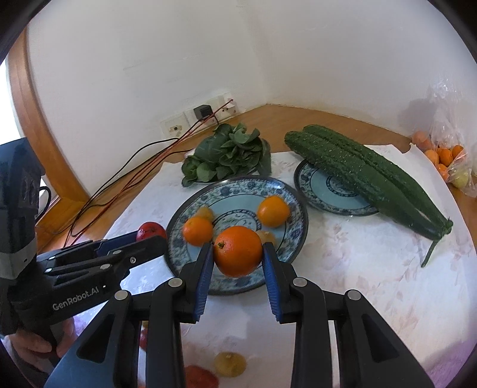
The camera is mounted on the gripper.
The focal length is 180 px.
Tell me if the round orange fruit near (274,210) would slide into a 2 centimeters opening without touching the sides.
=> No
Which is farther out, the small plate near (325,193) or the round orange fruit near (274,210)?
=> The small plate
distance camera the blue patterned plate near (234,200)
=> 0.257 meters
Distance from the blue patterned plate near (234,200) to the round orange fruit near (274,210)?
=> 0.083 meters
